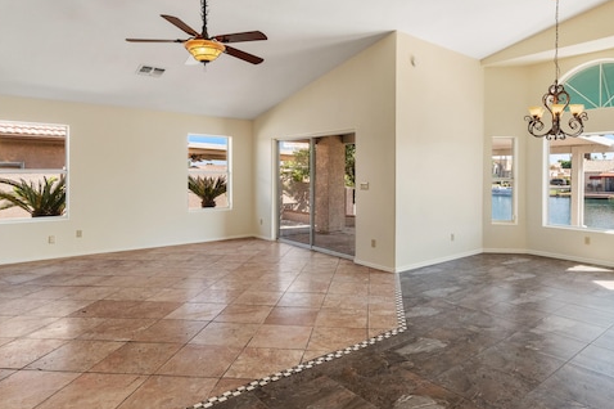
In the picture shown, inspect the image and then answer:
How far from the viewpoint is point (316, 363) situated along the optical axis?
9.44 feet

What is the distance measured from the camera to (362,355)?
9.79 feet

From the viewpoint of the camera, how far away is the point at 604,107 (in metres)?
5.60

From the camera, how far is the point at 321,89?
6.65 metres

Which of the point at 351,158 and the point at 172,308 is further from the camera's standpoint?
the point at 351,158

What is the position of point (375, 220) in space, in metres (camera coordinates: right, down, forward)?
(1.05, 0.24, 5.68)

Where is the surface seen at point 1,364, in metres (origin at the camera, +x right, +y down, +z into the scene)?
(-2.26, 1.19, 2.99)

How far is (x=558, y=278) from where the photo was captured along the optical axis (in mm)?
5031

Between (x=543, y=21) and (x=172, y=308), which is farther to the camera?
(x=543, y=21)

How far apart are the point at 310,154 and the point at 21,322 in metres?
4.90

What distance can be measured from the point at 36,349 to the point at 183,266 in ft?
9.19

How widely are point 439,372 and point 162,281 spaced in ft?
12.6

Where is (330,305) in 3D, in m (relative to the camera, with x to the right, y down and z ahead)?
(0.27, 1.11, 4.16)

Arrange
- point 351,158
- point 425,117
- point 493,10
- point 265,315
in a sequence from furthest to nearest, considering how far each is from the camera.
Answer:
point 351,158
point 425,117
point 493,10
point 265,315

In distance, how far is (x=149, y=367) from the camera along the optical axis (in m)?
2.89

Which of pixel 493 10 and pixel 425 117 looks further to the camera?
pixel 425 117

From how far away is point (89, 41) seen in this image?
491cm

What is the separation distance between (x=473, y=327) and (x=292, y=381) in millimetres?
1848

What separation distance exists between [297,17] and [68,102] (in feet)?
14.8

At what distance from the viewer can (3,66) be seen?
5.36m

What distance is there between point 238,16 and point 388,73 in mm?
2168

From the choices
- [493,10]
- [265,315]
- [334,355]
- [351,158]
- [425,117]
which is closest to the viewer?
[334,355]

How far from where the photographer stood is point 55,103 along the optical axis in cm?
663
